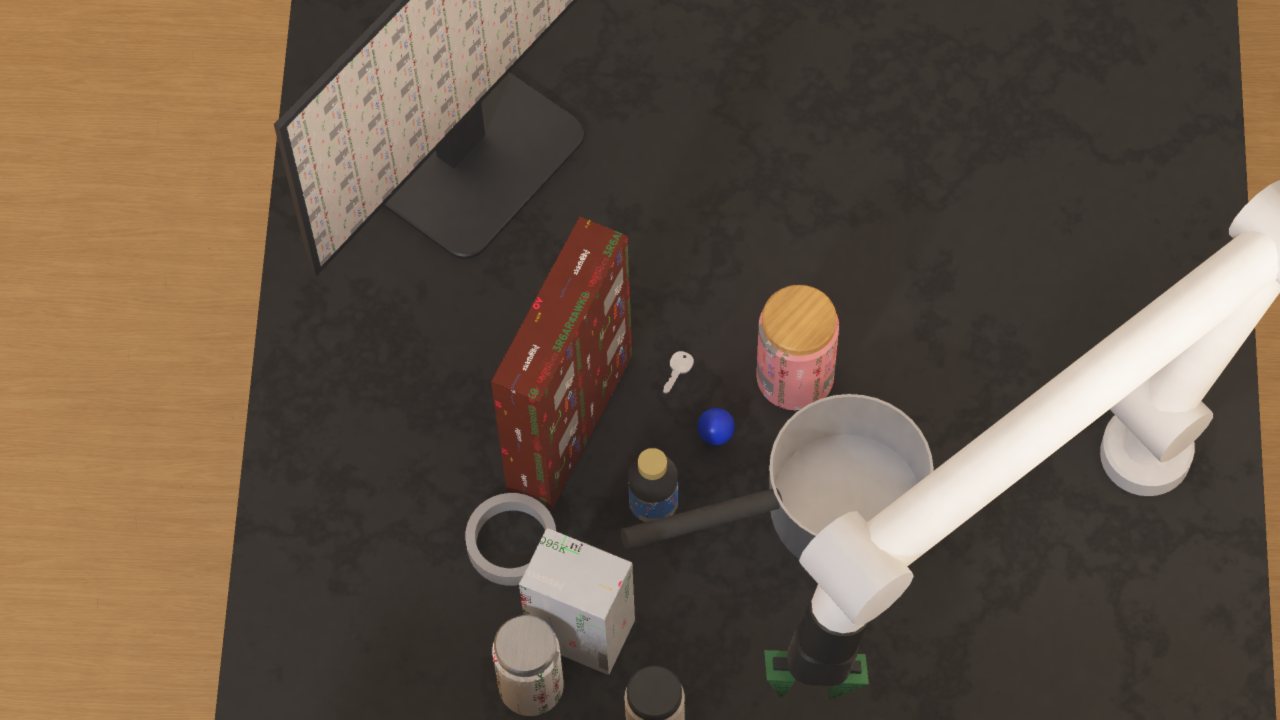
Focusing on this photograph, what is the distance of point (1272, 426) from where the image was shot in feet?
13.063

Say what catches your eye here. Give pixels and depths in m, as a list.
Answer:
- ball [716,426]: 3.179 m
- jar [797,347]: 3.097 m

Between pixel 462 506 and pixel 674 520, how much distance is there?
10.35 inches

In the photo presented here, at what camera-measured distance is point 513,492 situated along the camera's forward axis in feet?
10.447

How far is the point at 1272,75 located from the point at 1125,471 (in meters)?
1.244

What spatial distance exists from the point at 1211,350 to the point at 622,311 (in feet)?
1.996

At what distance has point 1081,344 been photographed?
3257 millimetres

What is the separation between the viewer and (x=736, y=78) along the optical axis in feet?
11.185

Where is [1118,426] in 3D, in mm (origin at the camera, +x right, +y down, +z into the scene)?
(510, 71, 3175)

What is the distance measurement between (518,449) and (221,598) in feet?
3.141

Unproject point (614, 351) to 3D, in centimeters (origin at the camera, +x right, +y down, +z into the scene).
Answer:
(-2.7, -0.9, 316.5)

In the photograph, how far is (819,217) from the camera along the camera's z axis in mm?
3330

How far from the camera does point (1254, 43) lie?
423.9 cm

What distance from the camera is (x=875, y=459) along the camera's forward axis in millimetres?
3197

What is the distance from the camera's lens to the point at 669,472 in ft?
10.146

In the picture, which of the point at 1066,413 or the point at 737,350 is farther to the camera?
the point at 737,350

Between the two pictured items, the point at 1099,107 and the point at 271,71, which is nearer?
the point at 1099,107

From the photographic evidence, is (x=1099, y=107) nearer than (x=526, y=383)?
No
